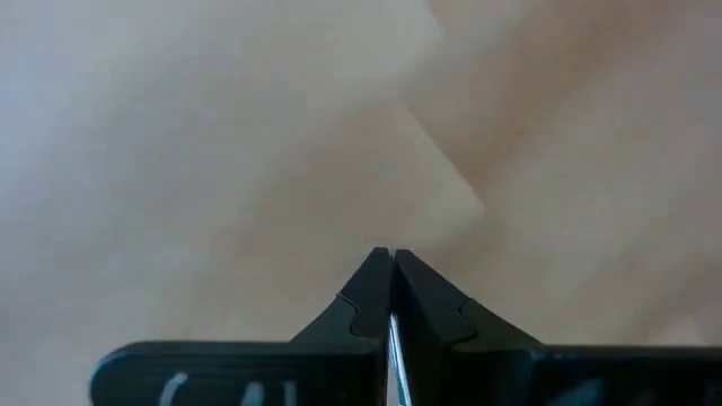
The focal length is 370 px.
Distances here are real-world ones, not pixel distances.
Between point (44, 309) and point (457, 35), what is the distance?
4.64 inches

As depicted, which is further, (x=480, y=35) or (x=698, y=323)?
(x=698, y=323)

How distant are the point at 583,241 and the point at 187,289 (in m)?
0.107

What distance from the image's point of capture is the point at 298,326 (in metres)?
0.097

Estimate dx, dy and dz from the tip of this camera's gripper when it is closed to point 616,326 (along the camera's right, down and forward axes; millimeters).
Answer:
(67, 17, 1)

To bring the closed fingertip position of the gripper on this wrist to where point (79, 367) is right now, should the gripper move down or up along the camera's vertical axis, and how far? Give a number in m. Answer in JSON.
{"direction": "down", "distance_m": 0.021}

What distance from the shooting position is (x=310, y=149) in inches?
3.40

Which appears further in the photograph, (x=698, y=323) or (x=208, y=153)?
(x=698, y=323)

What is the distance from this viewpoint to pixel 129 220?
85mm

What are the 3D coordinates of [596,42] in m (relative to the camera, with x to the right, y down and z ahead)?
(0.058, -0.041, 0.090)

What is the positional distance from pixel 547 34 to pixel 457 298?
6.7 cm

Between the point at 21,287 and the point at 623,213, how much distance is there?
155 millimetres

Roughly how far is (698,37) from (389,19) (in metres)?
0.081

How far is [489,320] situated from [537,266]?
0.146ft

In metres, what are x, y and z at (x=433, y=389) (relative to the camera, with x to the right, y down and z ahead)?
(0.013, 0.034, 0.068)

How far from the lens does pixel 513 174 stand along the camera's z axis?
95 millimetres

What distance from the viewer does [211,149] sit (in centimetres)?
8.4

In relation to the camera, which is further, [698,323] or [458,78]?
[698,323]

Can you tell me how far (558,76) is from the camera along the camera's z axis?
90mm

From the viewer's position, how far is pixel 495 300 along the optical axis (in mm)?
102

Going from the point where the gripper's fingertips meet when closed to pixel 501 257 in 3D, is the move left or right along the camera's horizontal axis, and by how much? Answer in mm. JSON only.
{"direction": "right", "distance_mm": 27}

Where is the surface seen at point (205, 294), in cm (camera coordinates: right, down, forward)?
(-4.0, 2.2, 9.1)

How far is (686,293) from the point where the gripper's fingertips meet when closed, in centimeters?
8.9

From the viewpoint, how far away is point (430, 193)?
93 millimetres

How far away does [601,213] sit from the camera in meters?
0.101
